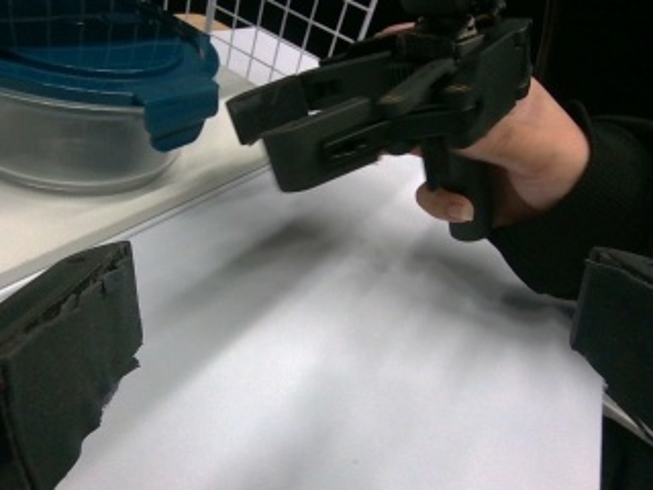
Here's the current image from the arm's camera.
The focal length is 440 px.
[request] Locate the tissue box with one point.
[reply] no tissue box in this image
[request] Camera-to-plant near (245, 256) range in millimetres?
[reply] can't see any plant
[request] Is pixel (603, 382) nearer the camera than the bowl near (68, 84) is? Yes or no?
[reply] no
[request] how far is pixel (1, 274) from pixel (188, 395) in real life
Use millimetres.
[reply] 96 millimeters
